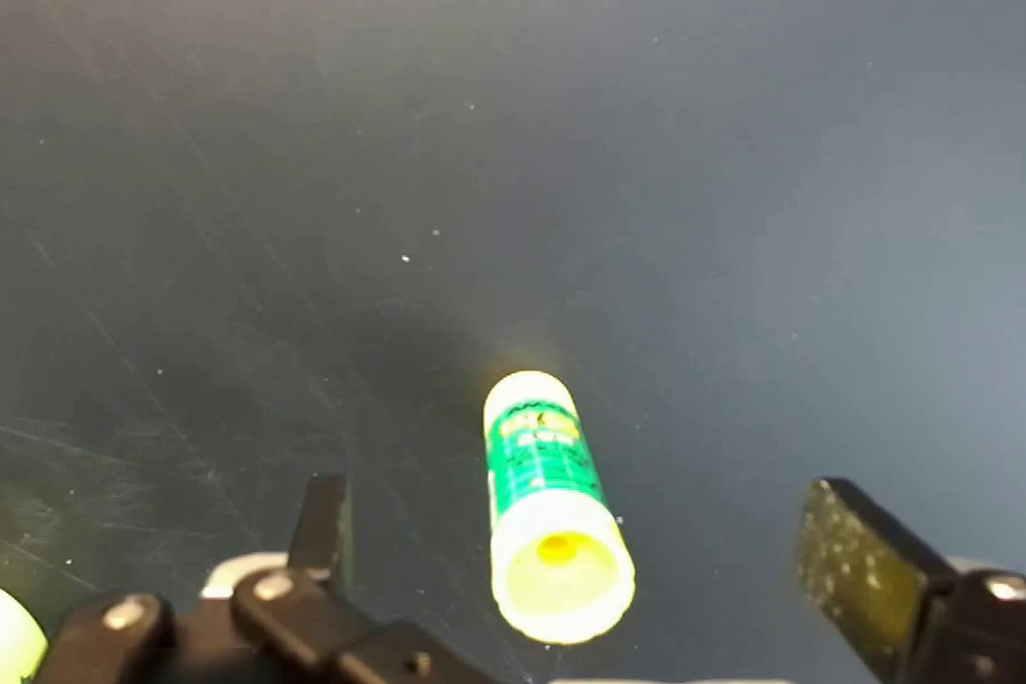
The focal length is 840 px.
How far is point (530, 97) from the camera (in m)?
0.26
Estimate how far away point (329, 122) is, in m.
0.26
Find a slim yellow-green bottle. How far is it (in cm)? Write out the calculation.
Location: (559, 554)
Endpoints: (491, 510), (605, 504)
Size in the image = √((605 − 491)² + (510 − 504)²) = 114 px
True size ≈ 2.7 cm
Depth = focal length × true size / size in the image = 840 × 2.7 / 114 = 19.9 cm
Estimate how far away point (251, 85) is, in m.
0.26
